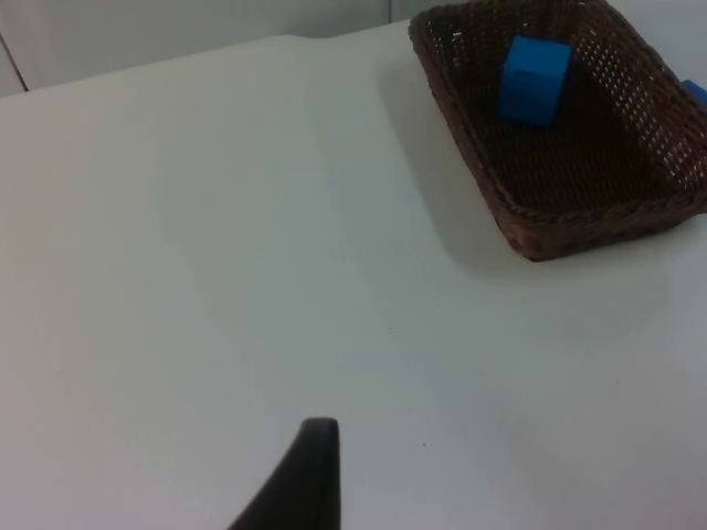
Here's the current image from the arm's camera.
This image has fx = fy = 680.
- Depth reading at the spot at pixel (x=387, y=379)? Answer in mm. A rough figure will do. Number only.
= 457
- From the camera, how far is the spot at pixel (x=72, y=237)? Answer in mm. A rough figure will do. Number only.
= 553
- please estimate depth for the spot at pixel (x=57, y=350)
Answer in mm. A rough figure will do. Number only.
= 482
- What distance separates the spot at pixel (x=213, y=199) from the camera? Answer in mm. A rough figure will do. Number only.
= 578
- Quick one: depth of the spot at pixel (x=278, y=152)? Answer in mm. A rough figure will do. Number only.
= 616
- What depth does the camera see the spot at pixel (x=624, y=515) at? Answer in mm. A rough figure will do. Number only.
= 395
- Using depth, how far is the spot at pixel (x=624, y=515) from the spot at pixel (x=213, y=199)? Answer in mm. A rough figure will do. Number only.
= 390
